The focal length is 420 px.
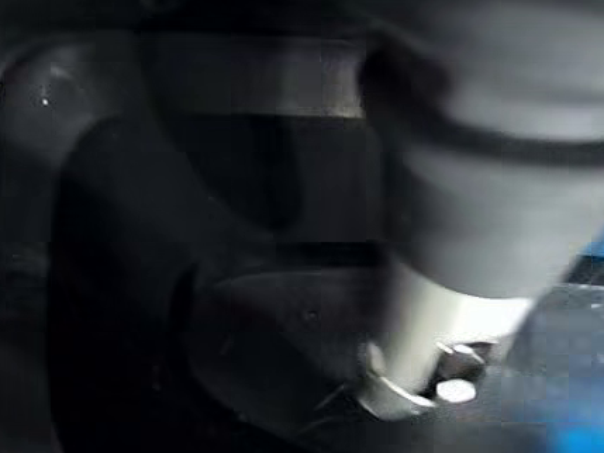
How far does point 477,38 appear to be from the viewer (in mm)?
54

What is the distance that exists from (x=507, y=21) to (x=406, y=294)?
0.064 m

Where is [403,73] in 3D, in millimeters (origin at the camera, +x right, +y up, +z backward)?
(16, 25, -68)

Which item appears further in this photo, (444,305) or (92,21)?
(92,21)

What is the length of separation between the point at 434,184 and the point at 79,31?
0.151 meters

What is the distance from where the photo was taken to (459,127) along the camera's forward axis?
6.4 centimetres

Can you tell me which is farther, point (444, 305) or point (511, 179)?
point (444, 305)

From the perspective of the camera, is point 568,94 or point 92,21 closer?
point 568,94

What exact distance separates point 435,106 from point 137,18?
11.1cm

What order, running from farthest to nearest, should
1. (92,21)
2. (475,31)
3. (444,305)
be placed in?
(92,21)
(444,305)
(475,31)

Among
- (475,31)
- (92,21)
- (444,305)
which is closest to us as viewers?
(475,31)

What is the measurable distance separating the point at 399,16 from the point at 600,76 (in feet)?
0.093

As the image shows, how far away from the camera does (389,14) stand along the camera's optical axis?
6.2 cm

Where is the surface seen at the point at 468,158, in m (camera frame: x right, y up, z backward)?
(0.026, 0.010, -0.064)

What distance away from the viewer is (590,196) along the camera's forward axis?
0.062 m

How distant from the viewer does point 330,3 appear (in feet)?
0.333

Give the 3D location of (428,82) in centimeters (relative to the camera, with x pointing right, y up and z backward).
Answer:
(1.9, 2.2, -6.4)

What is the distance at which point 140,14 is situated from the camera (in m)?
0.132

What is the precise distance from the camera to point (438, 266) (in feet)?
0.281

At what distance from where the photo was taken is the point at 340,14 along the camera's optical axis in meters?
0.105

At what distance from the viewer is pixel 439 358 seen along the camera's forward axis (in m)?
0.117

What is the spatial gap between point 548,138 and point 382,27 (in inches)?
1.23
